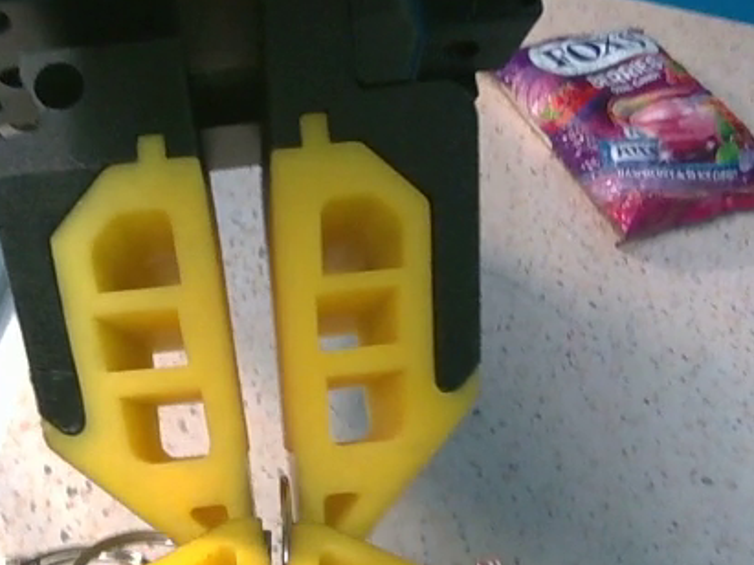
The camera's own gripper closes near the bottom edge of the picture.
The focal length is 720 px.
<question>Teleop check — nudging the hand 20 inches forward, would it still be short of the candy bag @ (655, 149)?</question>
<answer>No.</answer>
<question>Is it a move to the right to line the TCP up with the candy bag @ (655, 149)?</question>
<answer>Yes.</answer>
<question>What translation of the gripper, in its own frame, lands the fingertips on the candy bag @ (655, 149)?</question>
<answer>Right by 8.2 inches, down by 1.1 inches, forward by 12.6 inches.</answer>
